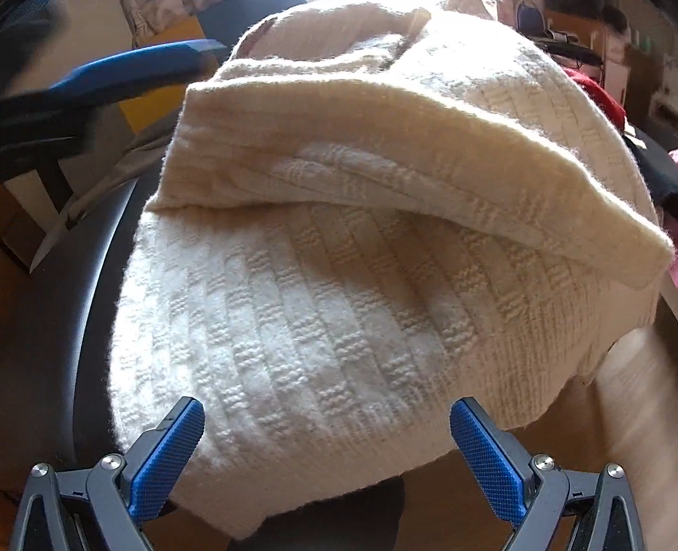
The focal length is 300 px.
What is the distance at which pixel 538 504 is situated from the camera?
4.1 centimetres

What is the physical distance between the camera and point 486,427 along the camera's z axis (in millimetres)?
83

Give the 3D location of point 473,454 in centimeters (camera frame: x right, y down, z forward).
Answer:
(5.0, 6.2, 8.4)

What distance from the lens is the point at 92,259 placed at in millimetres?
283

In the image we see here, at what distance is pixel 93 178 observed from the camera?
76.9 centimetres

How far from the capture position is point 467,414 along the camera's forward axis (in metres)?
0.095

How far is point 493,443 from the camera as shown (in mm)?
74

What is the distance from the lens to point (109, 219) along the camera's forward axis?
340 millimetres

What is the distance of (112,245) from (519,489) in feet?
1.361

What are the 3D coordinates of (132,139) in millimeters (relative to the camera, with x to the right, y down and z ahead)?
(-682, -484, 740)

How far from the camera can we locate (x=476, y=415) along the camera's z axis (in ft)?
0.299

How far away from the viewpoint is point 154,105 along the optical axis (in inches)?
28.62

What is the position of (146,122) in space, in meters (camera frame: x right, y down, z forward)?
(-0.635, -0.541, 0.749)
